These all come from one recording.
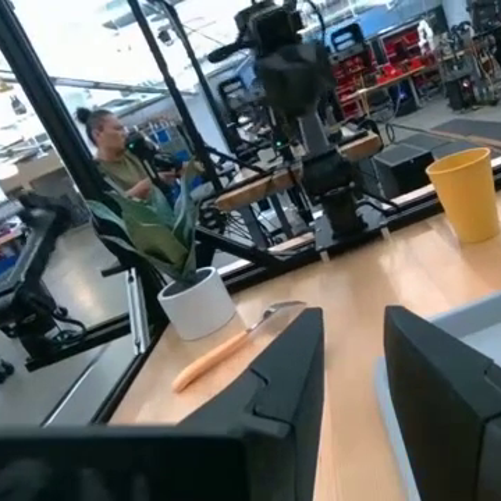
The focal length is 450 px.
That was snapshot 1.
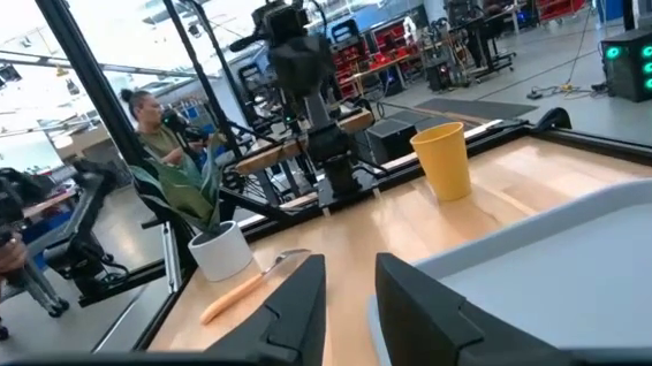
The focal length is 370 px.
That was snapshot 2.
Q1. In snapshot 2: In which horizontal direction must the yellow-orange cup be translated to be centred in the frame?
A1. left

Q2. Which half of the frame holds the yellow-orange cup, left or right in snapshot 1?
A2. right

